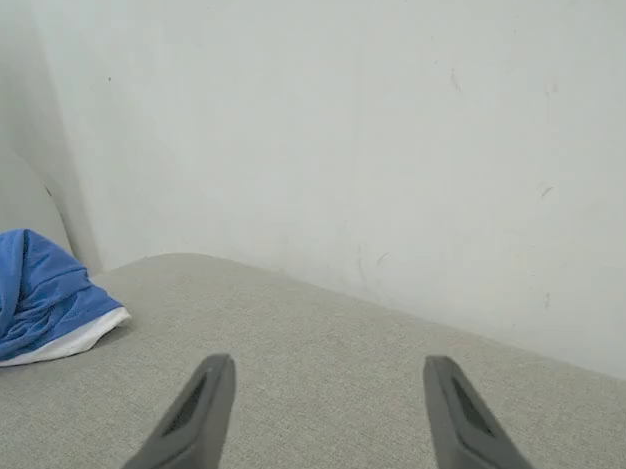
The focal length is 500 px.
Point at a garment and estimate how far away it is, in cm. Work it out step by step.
Position in the image: (12, 304)
Endpoints: (8, 231), (29, 362)
Apparent size = √((29 − 8)² + (362 − 231)²) = 133 px
Real size ≈ 12.3 cm
Depth = focal length × real size / apparent size = 500 × 12.3 / 133 = 46.2 cm
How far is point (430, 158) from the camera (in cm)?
60.1
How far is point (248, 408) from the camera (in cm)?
38.1
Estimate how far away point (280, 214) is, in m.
0.785
